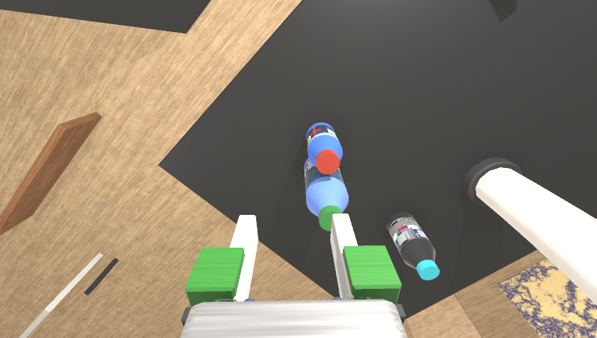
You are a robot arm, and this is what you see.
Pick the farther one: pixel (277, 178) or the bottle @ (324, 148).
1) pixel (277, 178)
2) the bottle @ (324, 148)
1)
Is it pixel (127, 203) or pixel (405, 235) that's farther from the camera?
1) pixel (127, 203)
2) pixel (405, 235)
1)
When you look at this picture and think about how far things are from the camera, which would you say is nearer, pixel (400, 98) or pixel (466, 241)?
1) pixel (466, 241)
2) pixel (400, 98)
2)
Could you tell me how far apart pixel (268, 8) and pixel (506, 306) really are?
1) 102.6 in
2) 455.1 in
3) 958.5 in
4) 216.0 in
1)
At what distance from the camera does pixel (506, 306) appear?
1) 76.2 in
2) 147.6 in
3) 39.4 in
1)
